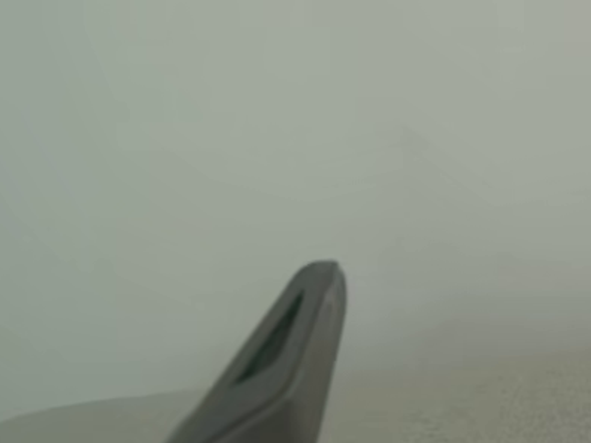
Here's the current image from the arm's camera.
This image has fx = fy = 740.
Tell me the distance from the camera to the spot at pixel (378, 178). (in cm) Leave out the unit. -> 67.4
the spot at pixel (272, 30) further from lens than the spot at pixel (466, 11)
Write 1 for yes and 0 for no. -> 1
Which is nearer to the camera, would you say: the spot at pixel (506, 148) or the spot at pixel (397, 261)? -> spot at pixel (506, 148)
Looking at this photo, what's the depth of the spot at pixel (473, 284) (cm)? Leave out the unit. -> 68.9
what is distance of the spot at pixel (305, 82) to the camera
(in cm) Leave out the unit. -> 65.7
